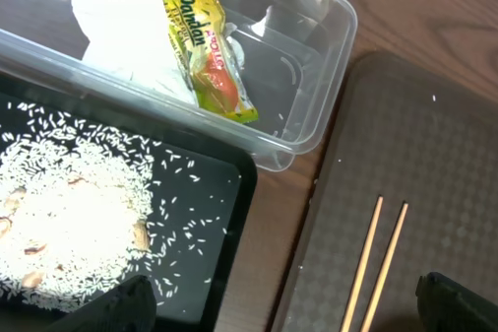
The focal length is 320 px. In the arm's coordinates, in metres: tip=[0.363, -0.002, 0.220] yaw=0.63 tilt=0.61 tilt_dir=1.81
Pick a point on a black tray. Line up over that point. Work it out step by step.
Black tray: at (232, 236)
Spot straight below the gripper: (222, 234)
Offset right in the picture ≈ 0.010 m
Offset up in the picture ≈ -0.002 m
Picture right, in the arm's axes = (cos(yaw), sin(yaw)) = (cos(0.63), sin(0.63)) = (0.808, 0.589)
Picture up, in the arm's axes = (-sin(yaw), cos(yaw)) = (-0.589, 0.808)
Move = offset right × picture right + offset up × picture up = 0.010 × (0.808, 0.589) + (-0.002) × (-0.589, 0.808) = (0.009, 0.004) m
Goal = tip + move = (0.363, -0.002) + (0.009, 0.004) = (0.372, 0.002) m
Length of the move = √(0.009² + 0.004²) = 0.010 m
Lined up before moving (within 0.02 m)? 0.010 < 0.02, so yes
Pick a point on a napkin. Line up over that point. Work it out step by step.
Napkin: at (123, 39)
Spot straight below the gripper: (222, 234)
Offset right in the picture ≈ -0.092 m
Offset up in the picture ≈ 0.166 m
Picture right, in the arm's axes = (cos(yaw), sin(yaw)) = (cos(0.63), sin(0.63)) = (0.808, 0.589)
Picture up, in the arm's axes = (-sin(yaw), cos(yaw)) = (-0.589, 0.808)
Move = offset right × picture right + offset up × picture up = -0.092 × (0.808, 0.589) + 0.166 × (-0.589, 0.808) = (-0.172, 0.080) m
Goal = tip + move = (0.363, -0.002) + (-0.172, 0.080) = (0.191, 0.078) m
Length of the move = √((-0.172)² + 0.080²) = 0.190 m
Lined up before moving (within 0.02 m)? 0.190 ≥ 0.02, so no
